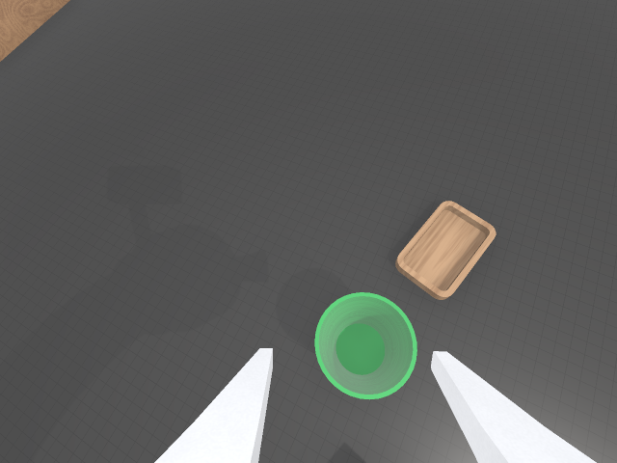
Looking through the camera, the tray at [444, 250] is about 33.2 centimetres away.
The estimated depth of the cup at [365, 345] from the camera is 30.2 centimetres.
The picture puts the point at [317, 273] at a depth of 34.0 centimetres.
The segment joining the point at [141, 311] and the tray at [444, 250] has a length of 33.5 centimetres.
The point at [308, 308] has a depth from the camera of 32.6 centimetres.
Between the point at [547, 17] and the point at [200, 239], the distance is 58.2 centimetres.
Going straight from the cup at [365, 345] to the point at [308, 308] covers 6.7 centimetres.
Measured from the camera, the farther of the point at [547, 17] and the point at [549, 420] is the point at [547, 17].
